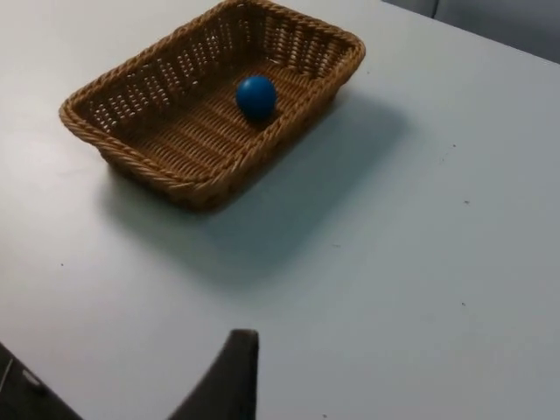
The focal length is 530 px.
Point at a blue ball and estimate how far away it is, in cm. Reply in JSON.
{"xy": [255, 96], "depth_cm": 56.4}
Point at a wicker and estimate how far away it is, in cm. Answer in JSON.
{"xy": [160, 115], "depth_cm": 59.6}
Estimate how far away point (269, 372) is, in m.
0.41
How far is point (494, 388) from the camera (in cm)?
40.4
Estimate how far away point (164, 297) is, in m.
0.45
